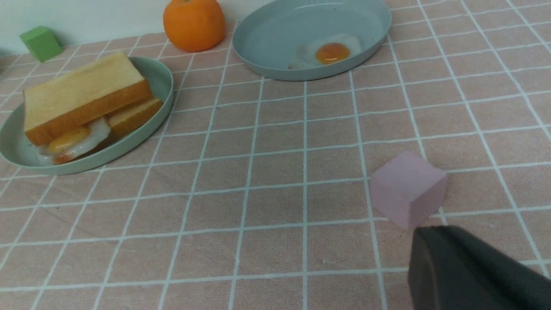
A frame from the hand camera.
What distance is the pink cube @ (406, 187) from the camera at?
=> 24.6 cm
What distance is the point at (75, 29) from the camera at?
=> 57.2 cm
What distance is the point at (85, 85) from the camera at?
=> 39.0 cm
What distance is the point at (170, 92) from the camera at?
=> 40.7 cm
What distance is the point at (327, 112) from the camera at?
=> 37.3 cm
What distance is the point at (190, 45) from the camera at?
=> 49.2 cm
